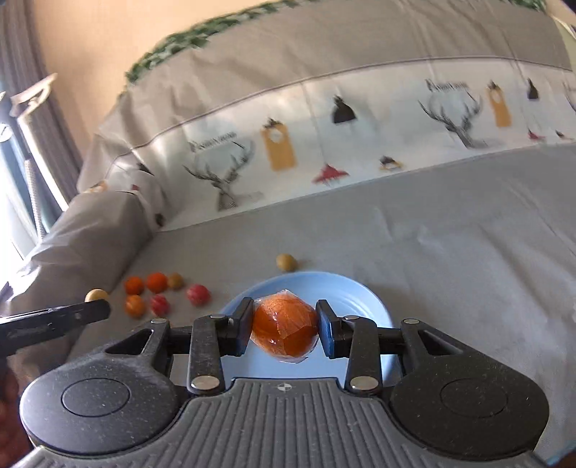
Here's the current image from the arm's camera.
Prompt: Of the two, the point at (168,283) and the point at (386,132), which one is farther back?
Response: Probably the point at (386,132).

Prompt: How much distance separates the camera from the point at (509,288) (mm)?
Response: Depth: 219 mm.

Prompt: For this image, determine the depth of the point at (187,121). (in mm)
Response: It's about 600 mm away.

Prompt: please estimate depth for the point at (399,238)
(in mm)
Response: It's 353 mm away.

Prompt: Going by depth from the camera, is the point at (230,72) the nearer one relative to the point at (322,264)? (yes/no)
Response: No

